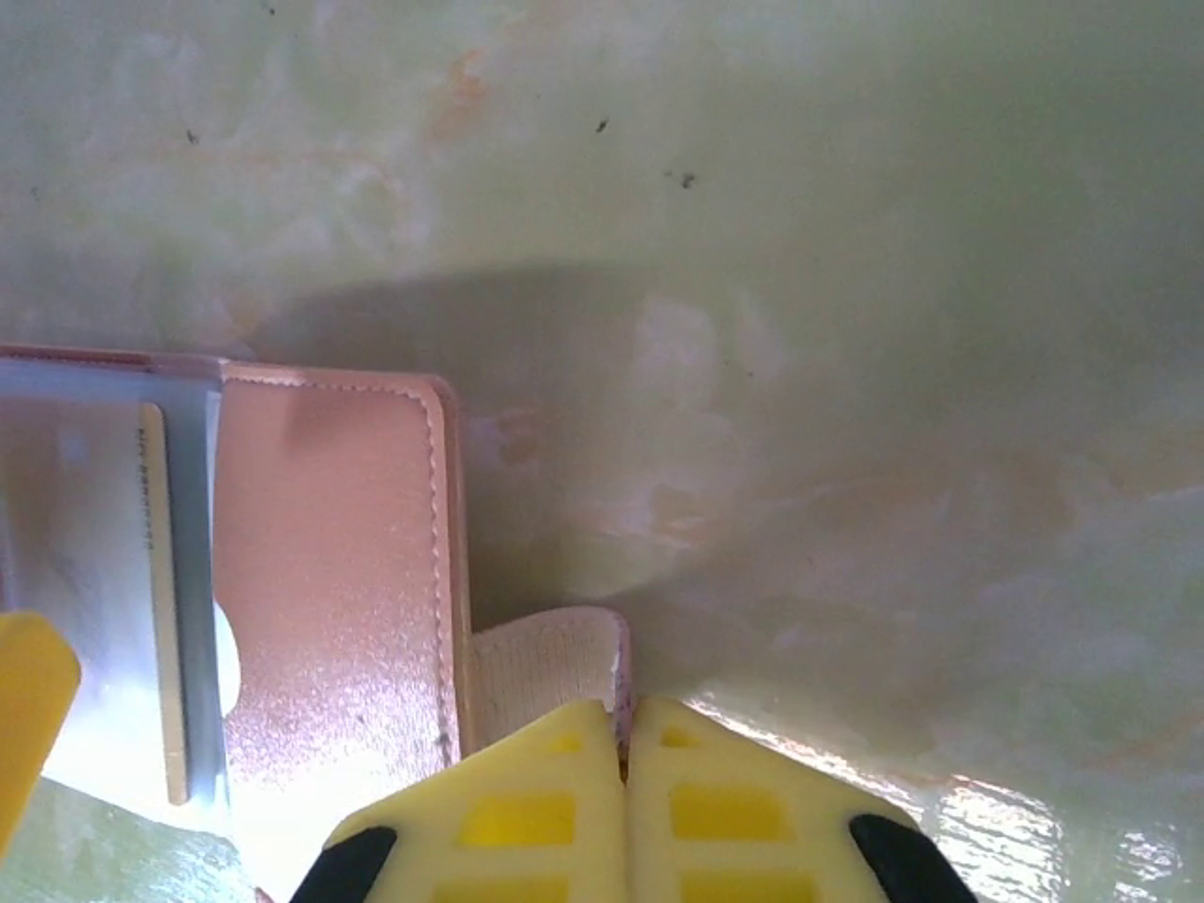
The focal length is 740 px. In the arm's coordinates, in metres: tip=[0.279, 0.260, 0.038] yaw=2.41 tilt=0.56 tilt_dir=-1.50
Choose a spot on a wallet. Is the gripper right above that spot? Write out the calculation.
Wallet: pixel (236, 535)
Spot straight below the gripper: (686, 674)
Error right in the image ≈ -0.070 m
Error up in the image ≈ 0.023 m
Image right, in the arm's axes = (cos(yaw), sin(yaw)) = (cos(2.41), sin(2.41)) = (-0.744, 0.668)
Image up, in the arm's axes = (-sin(yaw), cos(yaw)) = (-0.668, -0.744)
Move = error right × image right + error up × image up = -0.070 × (-0.744, 0.668) + 0.023 × (-0.668, -0.744) = (0.037, -0.064) m
Target = tip + move = (0.279, 0.260) + (0.037, -0.064) = (0.316, 0.196) m
Distance to move = √(0.037² + (-0.064)²) = 0.074 m
Lined up (within 0.02 m)? 0.074 ≥ 0.02, so no
